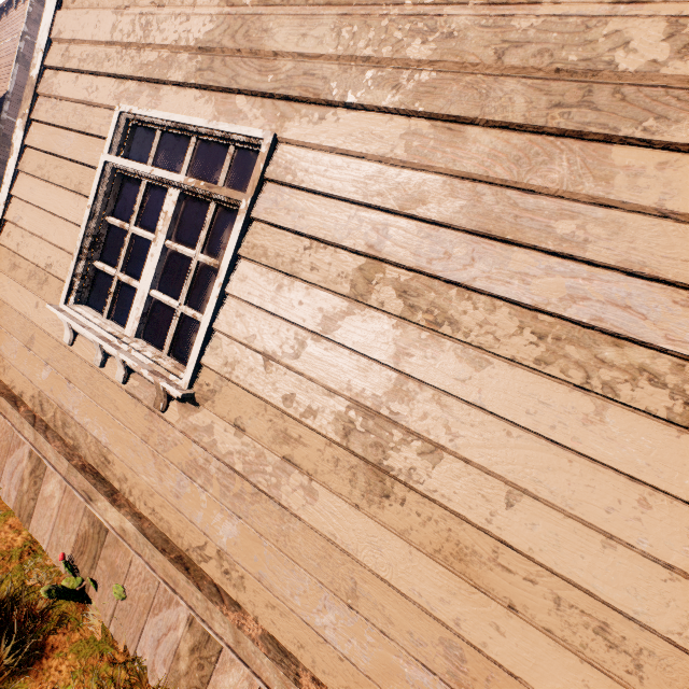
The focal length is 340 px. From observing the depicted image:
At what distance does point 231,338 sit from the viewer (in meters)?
1.89

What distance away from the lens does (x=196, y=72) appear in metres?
2.08

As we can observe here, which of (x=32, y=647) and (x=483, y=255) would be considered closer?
(x=483, y=255)

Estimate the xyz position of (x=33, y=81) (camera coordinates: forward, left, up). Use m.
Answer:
(2.81, 2.54, 2.15)

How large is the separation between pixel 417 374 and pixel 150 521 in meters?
1.85

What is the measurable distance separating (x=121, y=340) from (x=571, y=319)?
246 centimetres

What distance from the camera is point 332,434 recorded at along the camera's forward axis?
161 cm

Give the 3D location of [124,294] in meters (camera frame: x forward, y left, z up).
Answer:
(3.52, 2.25, 0.51)

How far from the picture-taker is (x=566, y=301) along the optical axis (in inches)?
49.2

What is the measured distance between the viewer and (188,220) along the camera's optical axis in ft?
14.6

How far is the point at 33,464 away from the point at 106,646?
1511 millimetres

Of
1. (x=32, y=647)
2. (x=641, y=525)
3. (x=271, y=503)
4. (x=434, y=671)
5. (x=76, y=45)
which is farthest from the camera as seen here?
(x=76, y=45)

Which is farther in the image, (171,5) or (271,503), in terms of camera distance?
(171,5)

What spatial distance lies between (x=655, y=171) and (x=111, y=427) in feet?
9.98

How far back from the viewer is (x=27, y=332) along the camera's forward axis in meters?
2.75

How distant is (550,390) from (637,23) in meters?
1.31

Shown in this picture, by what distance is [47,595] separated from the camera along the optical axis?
2.27m

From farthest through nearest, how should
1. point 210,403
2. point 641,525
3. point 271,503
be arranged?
point 210,403 > point 271,503 > point 641,525

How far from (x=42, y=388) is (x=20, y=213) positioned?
4.90ft

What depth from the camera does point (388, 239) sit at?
1542 mm

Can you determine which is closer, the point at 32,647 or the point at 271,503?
the point at 271,503

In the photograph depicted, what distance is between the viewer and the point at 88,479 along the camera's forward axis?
220 centimetres

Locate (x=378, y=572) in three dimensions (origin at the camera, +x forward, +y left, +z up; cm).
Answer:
(149, -15, -98)
